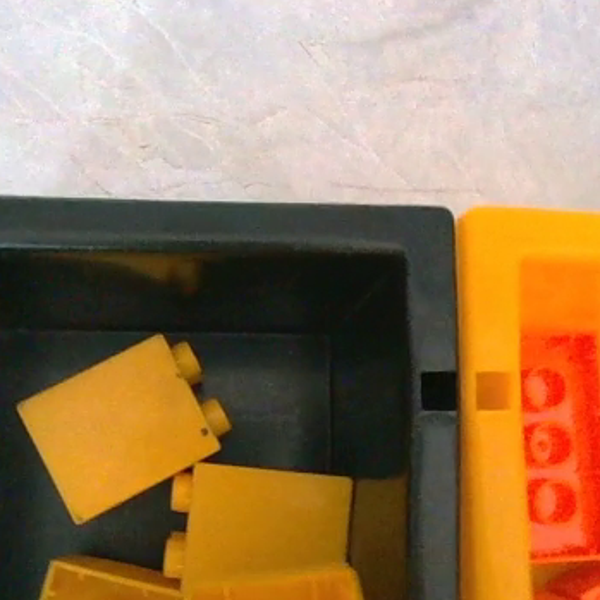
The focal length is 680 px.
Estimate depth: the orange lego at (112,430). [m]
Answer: 0.159 metres
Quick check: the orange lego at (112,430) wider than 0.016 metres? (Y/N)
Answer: Y
